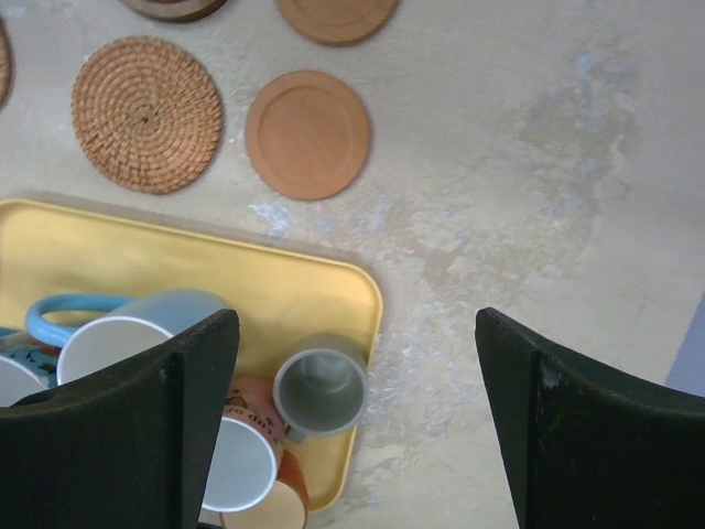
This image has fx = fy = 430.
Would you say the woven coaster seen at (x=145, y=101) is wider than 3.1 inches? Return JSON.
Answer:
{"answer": true}
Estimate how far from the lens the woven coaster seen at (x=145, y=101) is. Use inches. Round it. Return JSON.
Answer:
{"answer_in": 12}
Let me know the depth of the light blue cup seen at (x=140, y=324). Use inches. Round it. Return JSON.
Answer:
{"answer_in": 10}
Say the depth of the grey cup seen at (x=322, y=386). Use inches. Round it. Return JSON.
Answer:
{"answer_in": 14}
